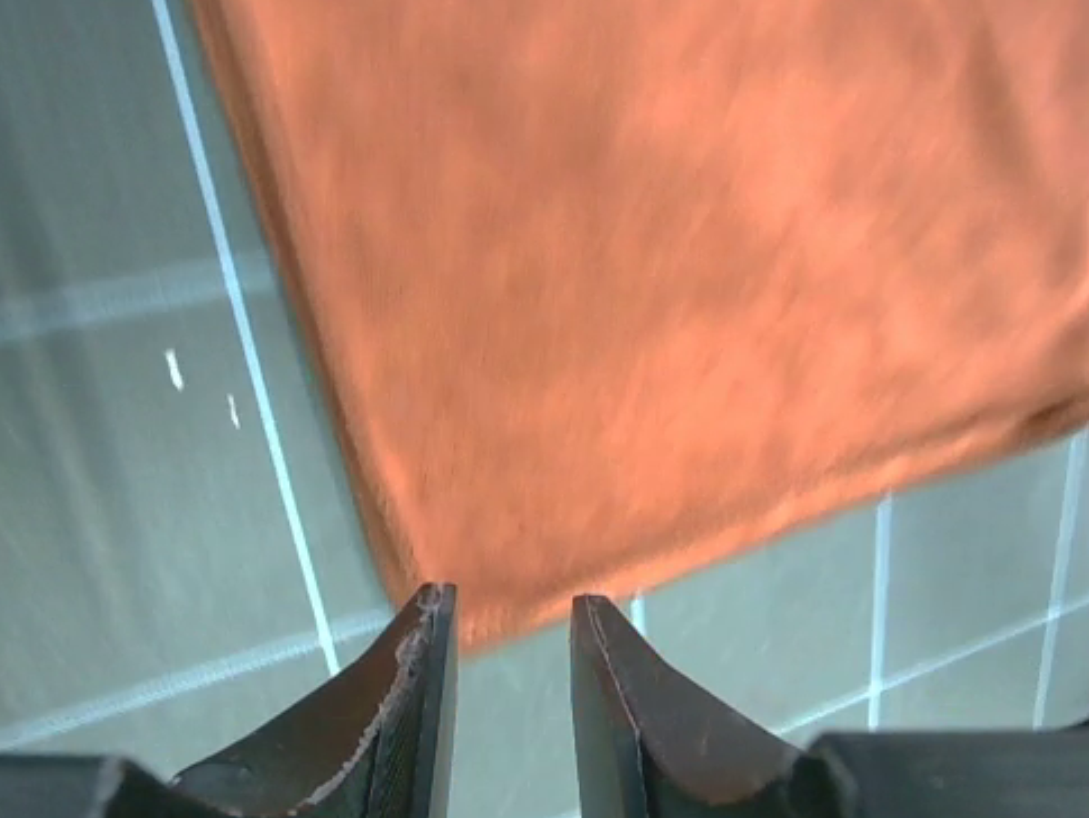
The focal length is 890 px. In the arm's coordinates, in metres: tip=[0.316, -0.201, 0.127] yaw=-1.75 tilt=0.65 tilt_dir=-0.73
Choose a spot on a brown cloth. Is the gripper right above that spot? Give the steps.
Brown cloth: at (681, 255)
Spot straight below the gripper: (367, 443)
Offset right in the picture ≈ 0.095 m
Offset up in the picture ≈ 0.049 m
Picture right, in the arm's axes = (cos(yaw), sin(yaw)) = (cos(-1.75), sin(-1.75)) = (-0.178, -0.984)
Picture up, in the arm's axes = (-sin(yaw), cos(yaw)) = (0.984, -0.178)
Move = offset right × picture right + offset up × picture up = 0.095 × (-0.178, -0.984) + 0.049 × (0.984, -0.178) = (0.031, -0.102) m
Goal = tip + move = (0.316, -0.201) + (0.031, -0.102) = (0.347, -0.303) m
Distance to move = √(0.031² + (-0.102)²) = 0.107 m
Lined up (within 0.02 m)? 0.107 ≥ 0.02, so no
